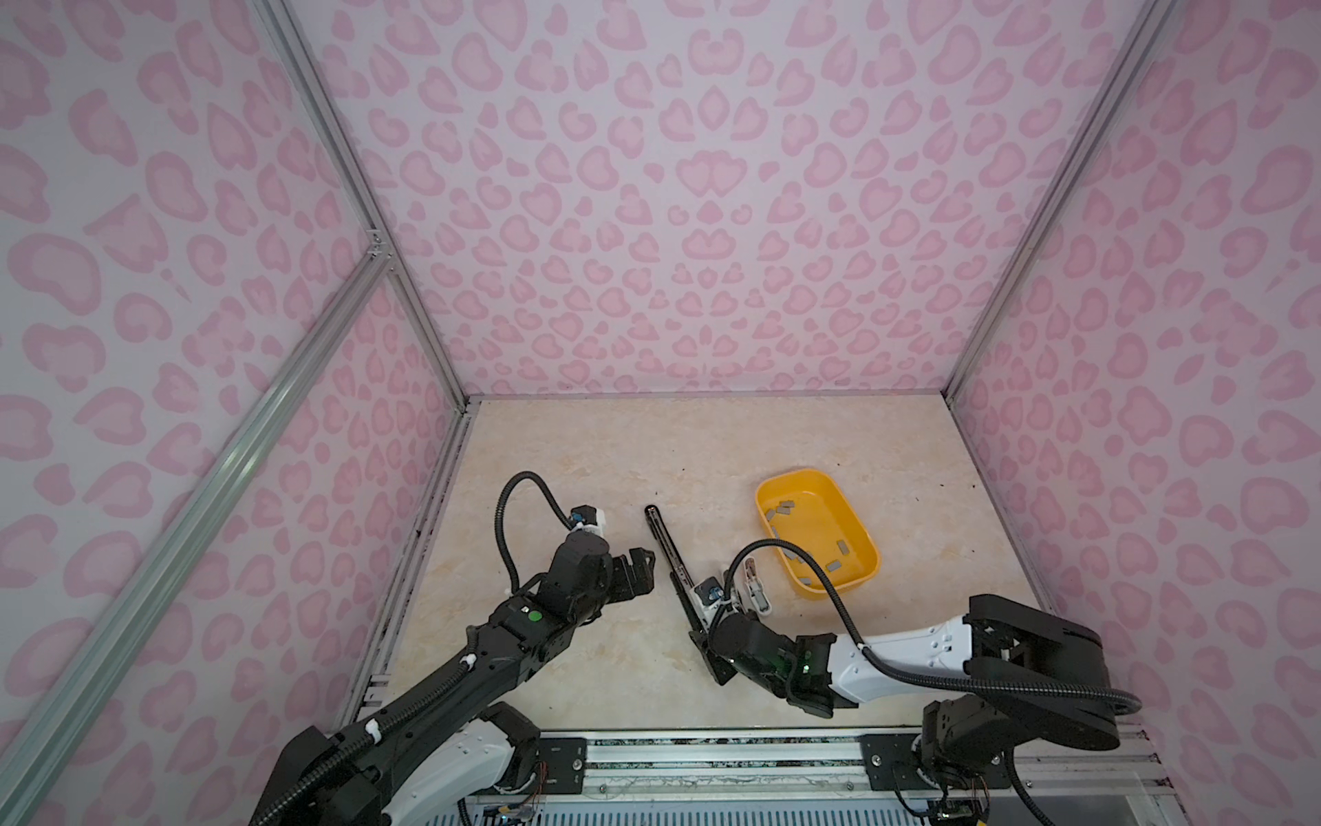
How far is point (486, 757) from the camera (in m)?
0.596
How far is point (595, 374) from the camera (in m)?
1.225
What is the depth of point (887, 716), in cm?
79.6
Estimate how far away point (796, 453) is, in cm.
113.1
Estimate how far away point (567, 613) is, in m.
0.623
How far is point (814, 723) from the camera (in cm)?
78.5
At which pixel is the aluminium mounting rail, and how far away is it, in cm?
(818, 777), 73.7 cm
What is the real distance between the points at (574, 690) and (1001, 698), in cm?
61.4
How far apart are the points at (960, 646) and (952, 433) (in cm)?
80.5
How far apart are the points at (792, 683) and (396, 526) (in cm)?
80.7
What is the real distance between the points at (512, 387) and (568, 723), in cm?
76.3
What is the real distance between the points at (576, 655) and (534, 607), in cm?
28.9
